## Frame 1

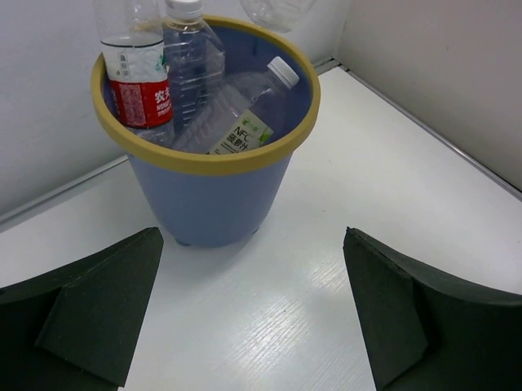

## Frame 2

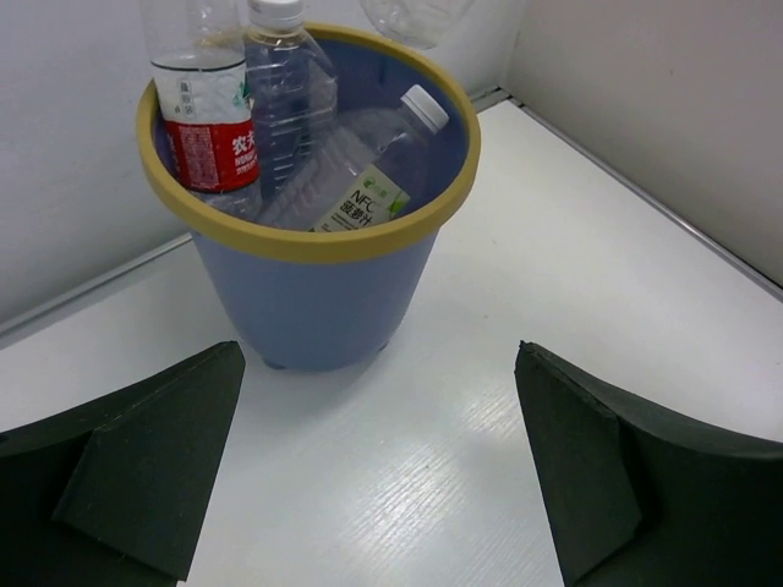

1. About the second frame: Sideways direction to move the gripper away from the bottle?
right
